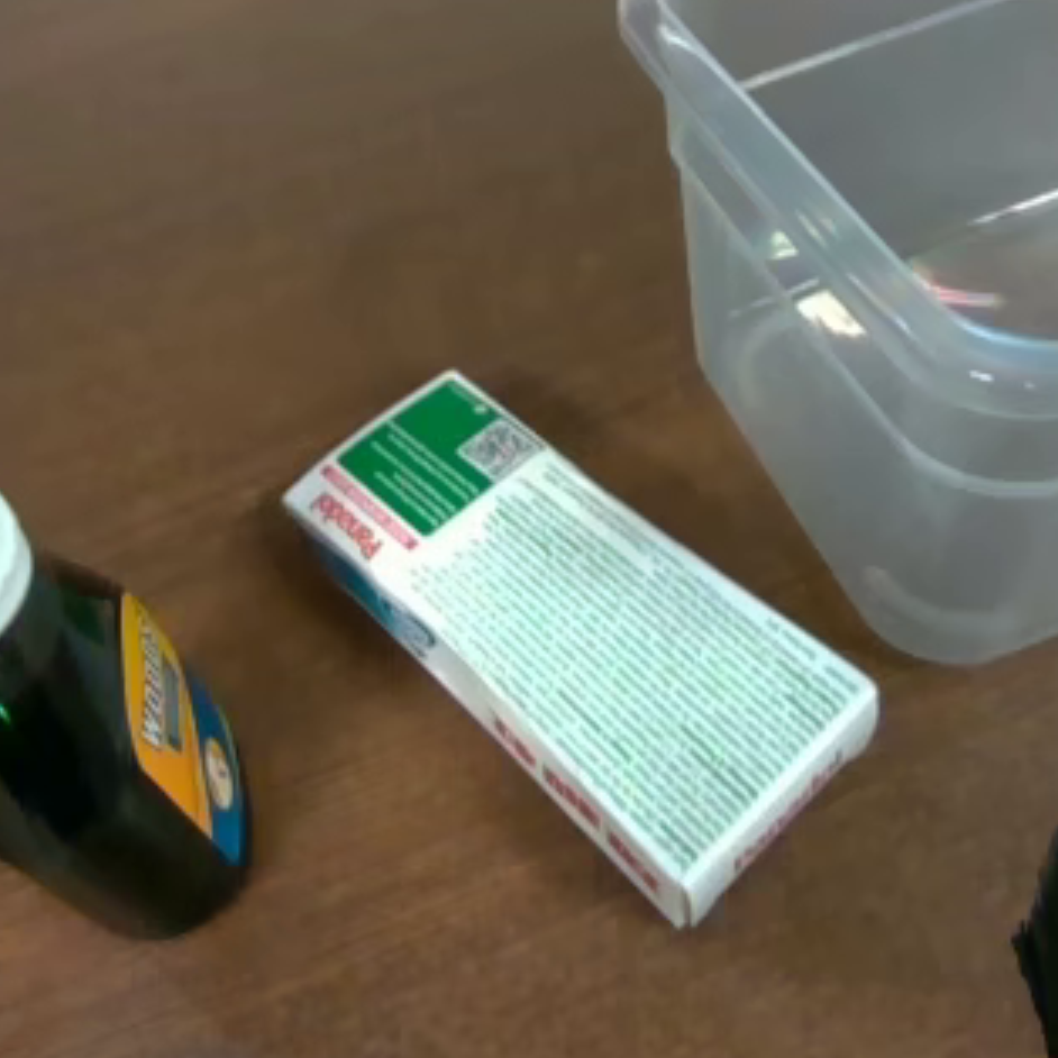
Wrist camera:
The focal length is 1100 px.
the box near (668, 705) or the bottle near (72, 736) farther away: the box
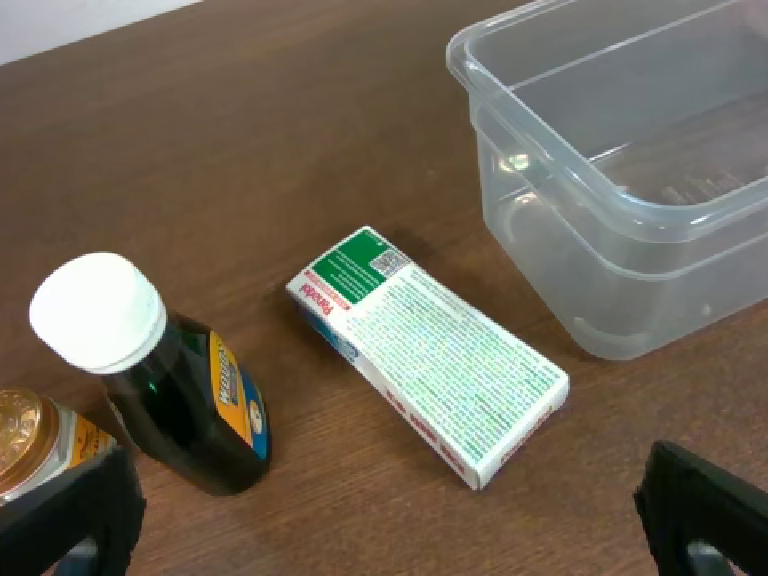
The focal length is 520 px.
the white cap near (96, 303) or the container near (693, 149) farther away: the container
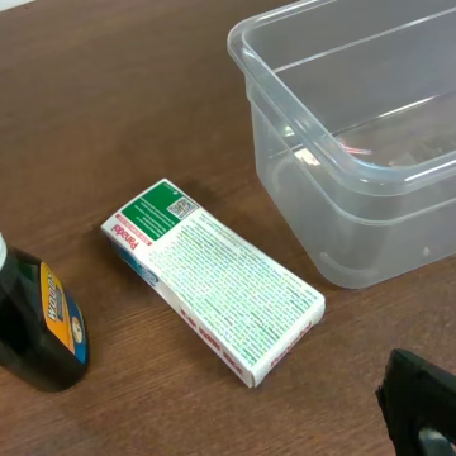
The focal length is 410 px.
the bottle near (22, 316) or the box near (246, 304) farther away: the box
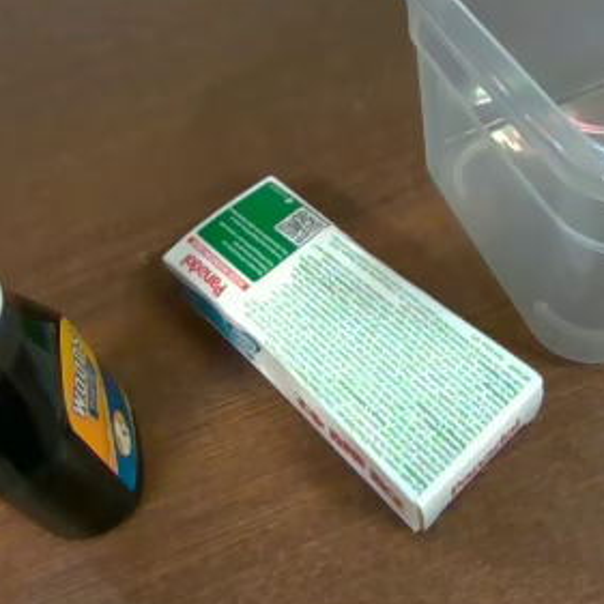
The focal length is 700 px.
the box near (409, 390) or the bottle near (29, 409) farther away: the box
